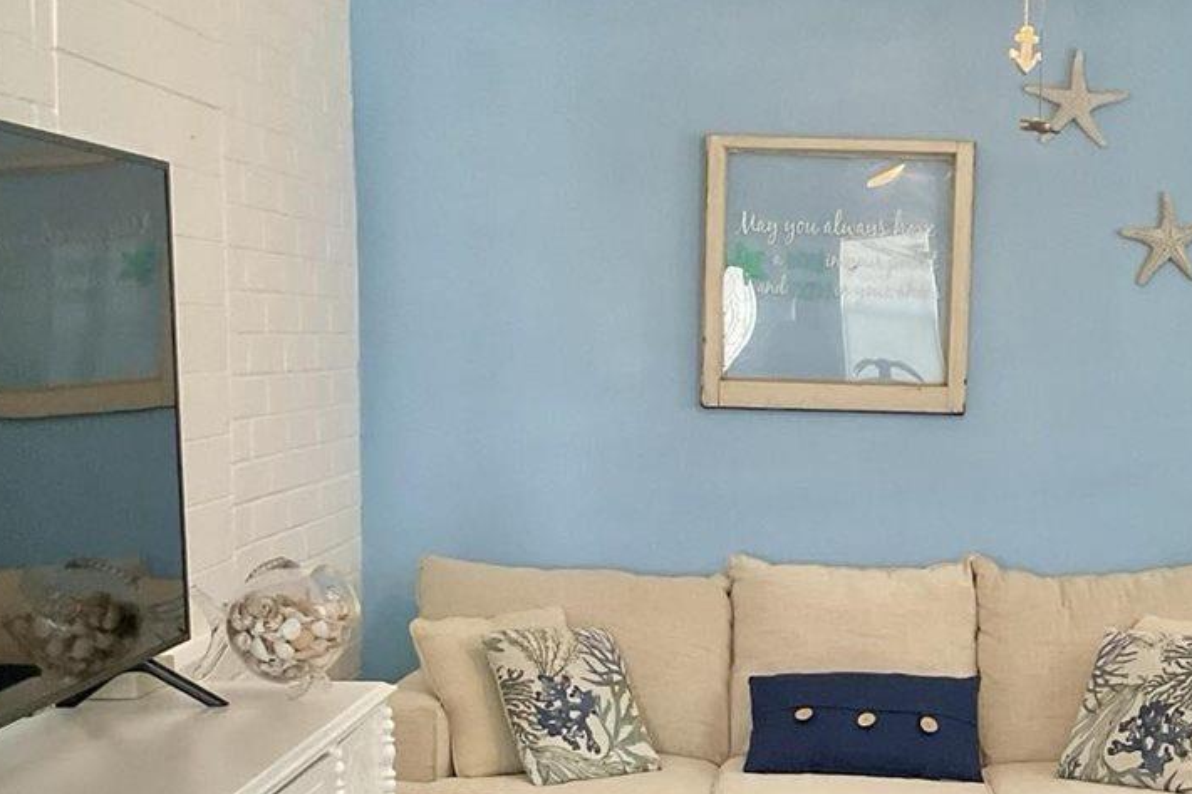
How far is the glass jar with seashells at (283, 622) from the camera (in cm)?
312.7
